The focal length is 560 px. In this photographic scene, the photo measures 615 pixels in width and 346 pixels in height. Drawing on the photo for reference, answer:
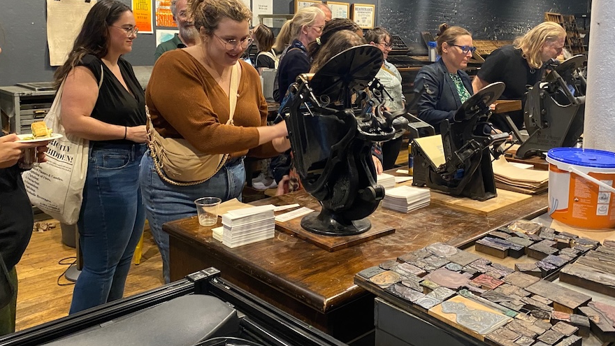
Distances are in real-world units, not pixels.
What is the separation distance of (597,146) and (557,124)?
0.93 metres

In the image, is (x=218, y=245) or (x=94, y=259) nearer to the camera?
(x=218, y=245)

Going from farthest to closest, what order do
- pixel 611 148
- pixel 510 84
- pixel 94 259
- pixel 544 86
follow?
1. pixel 510 84
2. pixel 544 86
3. pixel 94 259
4. pixel 611 148

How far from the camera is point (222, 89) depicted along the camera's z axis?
205 cm

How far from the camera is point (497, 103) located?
3.68m

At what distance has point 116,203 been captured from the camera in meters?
2.43

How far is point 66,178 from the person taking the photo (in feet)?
7.76

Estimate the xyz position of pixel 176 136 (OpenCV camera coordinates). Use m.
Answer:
(-0.47, -0.13, 2.01)

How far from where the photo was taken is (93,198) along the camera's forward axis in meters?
2.40

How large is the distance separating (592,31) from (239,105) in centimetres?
130

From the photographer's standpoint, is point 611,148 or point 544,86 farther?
point 544,86

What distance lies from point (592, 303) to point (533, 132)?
195 cm

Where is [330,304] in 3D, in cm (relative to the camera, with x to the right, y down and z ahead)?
(5, 30, 129)

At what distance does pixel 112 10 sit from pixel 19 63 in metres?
2.68

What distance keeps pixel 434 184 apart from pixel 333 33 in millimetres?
826

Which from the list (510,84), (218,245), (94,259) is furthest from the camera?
(510,84)

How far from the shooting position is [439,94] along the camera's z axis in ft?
11.3

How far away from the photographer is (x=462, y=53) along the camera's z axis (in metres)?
3.42

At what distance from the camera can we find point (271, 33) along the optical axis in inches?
207

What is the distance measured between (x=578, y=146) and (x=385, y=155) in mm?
1564

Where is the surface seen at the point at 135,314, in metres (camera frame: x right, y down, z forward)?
(-0.22, 0.18, 0.73)

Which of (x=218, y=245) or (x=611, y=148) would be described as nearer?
(x=218, y=245)

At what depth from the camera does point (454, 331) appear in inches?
39.9
